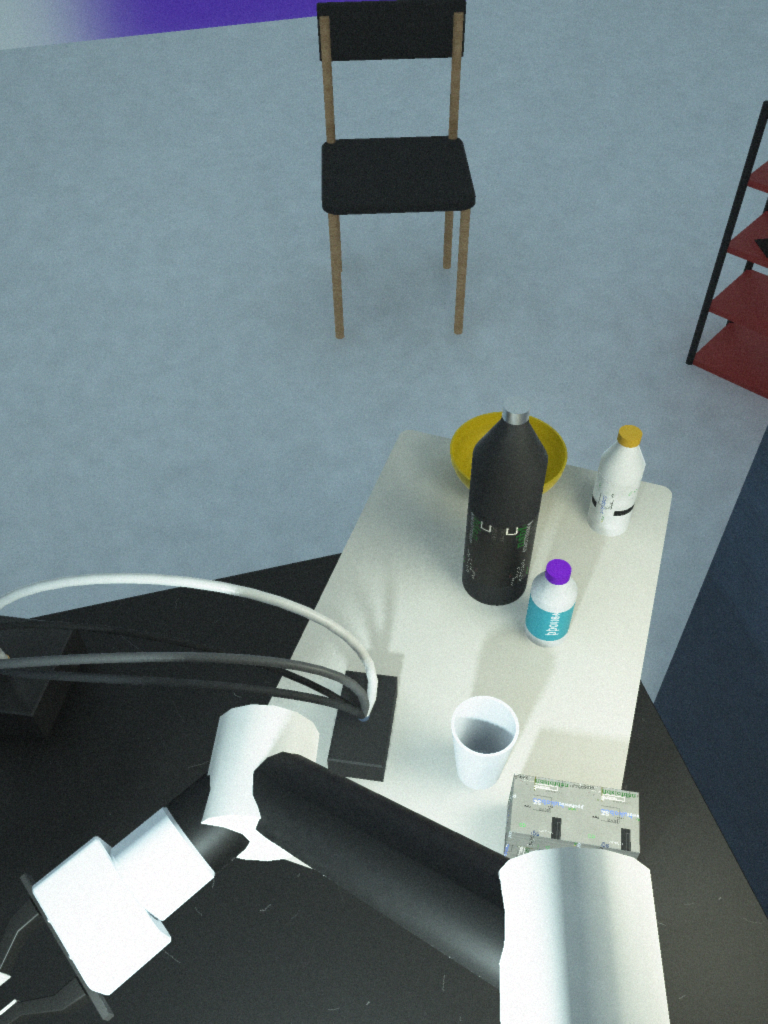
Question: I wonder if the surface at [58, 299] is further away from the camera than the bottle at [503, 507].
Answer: Yes

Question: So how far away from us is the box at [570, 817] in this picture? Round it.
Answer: 3 ft

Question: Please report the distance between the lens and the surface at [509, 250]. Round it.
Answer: 10 ft

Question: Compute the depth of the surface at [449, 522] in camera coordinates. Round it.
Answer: 4 ft

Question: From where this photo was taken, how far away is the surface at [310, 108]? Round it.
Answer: 13 ft

